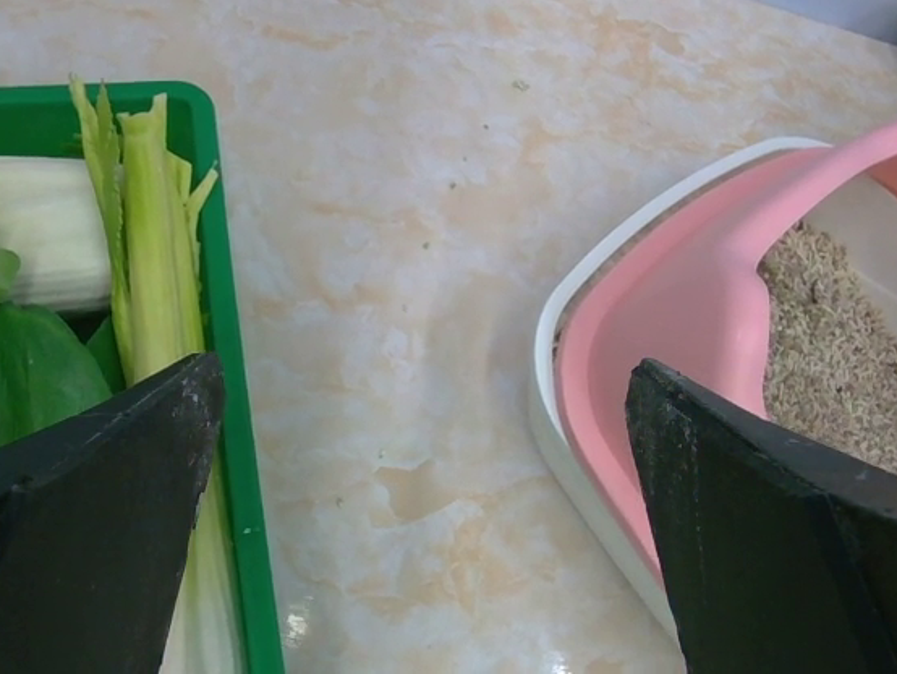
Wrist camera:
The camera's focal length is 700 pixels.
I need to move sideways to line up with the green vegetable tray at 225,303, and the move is 86 millimeters left.
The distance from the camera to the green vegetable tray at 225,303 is 312 millimeters.
